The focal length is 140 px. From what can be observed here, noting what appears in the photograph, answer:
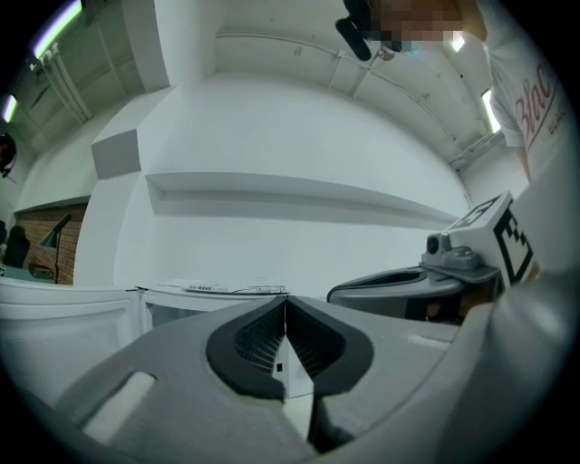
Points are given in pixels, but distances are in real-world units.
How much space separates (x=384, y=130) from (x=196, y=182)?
1823 mm

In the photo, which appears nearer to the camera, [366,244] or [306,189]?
[306,189]

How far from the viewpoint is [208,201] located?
2.110ft

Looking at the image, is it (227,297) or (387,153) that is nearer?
(227,297)

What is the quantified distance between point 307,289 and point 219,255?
44.7cm

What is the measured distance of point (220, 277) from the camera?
1.832 feet

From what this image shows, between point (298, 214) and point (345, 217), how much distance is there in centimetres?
30.4

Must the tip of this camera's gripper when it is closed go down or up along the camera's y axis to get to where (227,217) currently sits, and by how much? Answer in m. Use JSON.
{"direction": "up", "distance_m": 0.113}

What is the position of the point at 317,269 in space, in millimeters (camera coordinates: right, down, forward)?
(143, 201, 671)

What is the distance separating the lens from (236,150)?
58.7cm

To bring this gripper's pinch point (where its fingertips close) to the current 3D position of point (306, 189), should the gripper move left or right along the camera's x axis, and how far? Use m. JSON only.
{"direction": "right", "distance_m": 0.084}

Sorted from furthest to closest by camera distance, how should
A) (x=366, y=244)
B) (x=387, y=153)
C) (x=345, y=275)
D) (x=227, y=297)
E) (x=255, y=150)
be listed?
(x=387, y=153) > (x=366, y=244) > (x=345, y=275) > (x=255, y=150) > (x=227, y=297)

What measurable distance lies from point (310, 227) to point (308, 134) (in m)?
0.580

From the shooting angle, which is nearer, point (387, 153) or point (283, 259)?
point (283, 259)

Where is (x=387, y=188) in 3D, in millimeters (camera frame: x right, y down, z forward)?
(645, -278, 771)

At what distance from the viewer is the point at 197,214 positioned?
0.612 m

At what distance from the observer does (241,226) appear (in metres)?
0.648

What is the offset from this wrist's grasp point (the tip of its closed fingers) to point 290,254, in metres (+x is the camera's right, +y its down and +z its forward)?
(-0.003, 0.065, 0.553)

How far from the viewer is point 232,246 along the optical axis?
610 millimetres

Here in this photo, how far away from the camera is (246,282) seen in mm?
578

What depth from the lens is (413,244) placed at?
0.910 metres

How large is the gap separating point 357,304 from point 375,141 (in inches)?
54.27

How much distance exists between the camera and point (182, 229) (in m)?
0.575

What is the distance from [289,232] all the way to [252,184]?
0.303 m

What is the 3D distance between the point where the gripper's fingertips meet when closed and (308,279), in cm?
57.6

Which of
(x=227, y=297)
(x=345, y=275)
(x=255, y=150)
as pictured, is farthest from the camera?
(x=345, y=275)

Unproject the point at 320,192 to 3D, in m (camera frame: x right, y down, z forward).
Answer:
(0.172, -0.209, 0.737)
